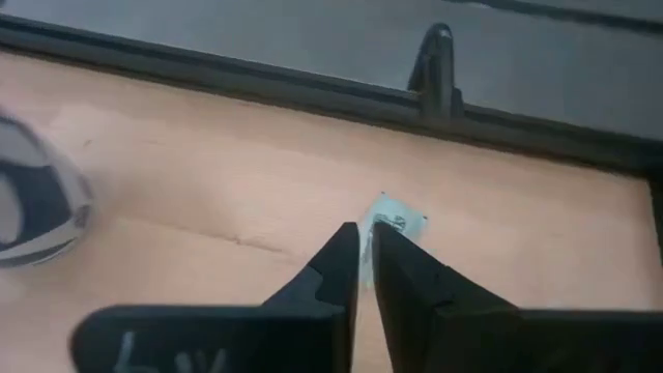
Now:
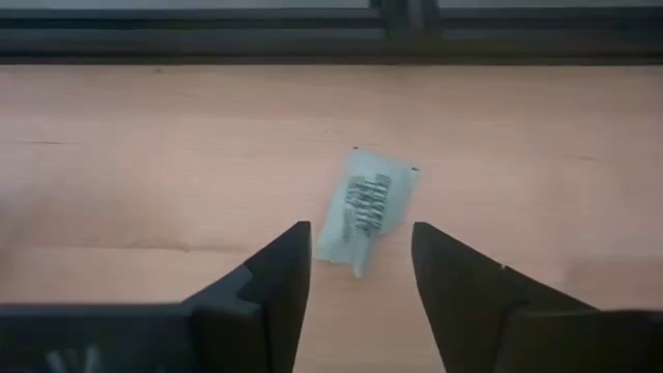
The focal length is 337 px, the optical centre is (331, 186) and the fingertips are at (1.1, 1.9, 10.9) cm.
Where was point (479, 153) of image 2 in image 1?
[476, 215]
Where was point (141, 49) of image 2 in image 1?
[234, 87]
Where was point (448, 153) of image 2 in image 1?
[452, 210]
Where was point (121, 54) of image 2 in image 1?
[218, 87]
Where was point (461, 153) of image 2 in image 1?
[462, 212]
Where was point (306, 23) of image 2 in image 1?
[361, 93]
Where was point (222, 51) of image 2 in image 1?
[294, 100]
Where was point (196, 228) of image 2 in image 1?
[247, 227]
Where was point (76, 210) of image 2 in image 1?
[161, 197]
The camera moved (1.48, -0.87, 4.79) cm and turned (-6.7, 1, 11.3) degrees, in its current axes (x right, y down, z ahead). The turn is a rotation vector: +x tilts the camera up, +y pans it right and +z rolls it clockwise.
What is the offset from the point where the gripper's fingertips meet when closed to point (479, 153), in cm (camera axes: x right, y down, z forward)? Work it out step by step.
In image 1: (476, 215)
Lens distortion: small, but the shift is too small to rely on once the turn is undone
Depth by eye: about 16.6 cm
Right of the camera = (x - centre x) * depth / focal length = (479 - 331) * 16.6 / 337 = 7.3 cm
Down from the camera = (y - centre y) * depth / focal length = (153 - 186) * 16.6 / 337 = -1.6 cm
Offset = (right, down, depth) - fingertips = (7.3, -1.6, 16.6) - (1.1, 1.9, 10.9) = (6.2, -3.5, 5.7) cm
Between the fingers? no
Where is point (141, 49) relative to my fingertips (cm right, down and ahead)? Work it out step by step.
In image 1: (234, 87)
Lens distortion: small
With the camera's turn undone = (234, 87) rotated by (6.7, -1, -11.3) degrees = (201, 65)
Disparity in x = 201 - 141 = 60 px
Pixels from centre = 201 - 331 = -130 px
Depth = (focal length * move right - pixels from centre * move ahead) / disparity = (337 * 1.48 - (-130) * 4.79) / 60 = (498.76 - (-622.7)) / 60 = 1121.46 / 60 = 18.7 cm
Right of the camera = (x - centre x) * depth / focal length = (141 - 331) * 18.7 / 337 = -10.5 cm
Down from the camera = (y - centre y) * depth / focal length = (49 - 186) * 18.7 / 337 = -7.6 cm
Offset = (right, down, depth) - fingertips = (-10.5, -7.6, 18.7) - (1.1, 1.9, 10.9) = (-11.6, -9.5, 7.8) cm
Between the fingers? no
